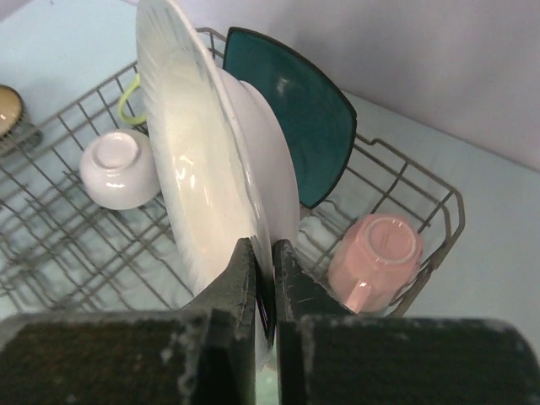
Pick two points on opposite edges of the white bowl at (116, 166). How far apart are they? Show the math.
Actual span ≈ 9.7 cm
Edges: (109, 132), (126, 208)
Span in pixels = √((126 − 109)² + (208 − 132)²) = 78 px
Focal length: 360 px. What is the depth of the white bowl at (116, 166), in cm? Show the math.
Depth = focal length × actual span / span in pixels = 360 × 9.7 / 78 = 44.8 cm
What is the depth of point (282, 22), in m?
0.543
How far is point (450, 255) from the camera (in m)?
0.452
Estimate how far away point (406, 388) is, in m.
0.030
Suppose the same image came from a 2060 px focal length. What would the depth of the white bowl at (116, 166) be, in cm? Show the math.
Depth = focal length × actual span / span in pixels = 2060 × 9.7 / 78 = 256.2 cm
